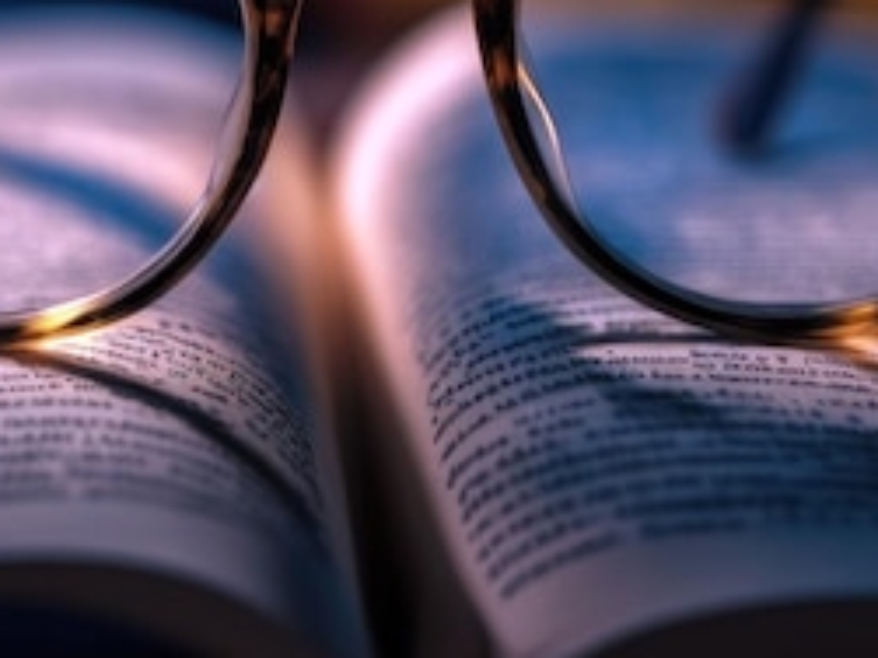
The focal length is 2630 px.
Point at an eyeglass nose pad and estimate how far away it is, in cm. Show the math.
Pixel: (547, 138)
Edge pixels: (522, 68), (575, 208)
Apparent size = √((575 − 522)² + (208 − 68)²) = 150 px
Actual size ≈ 1.2 cm
Depth = focal length × actual size / apparent size = 2630 × 1.2 / 150 = 21.0 cm
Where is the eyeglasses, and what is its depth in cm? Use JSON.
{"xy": [162, 159], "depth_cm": 24.5}
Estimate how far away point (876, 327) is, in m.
0.208
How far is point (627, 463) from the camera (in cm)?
18.1
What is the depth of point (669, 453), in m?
0.182
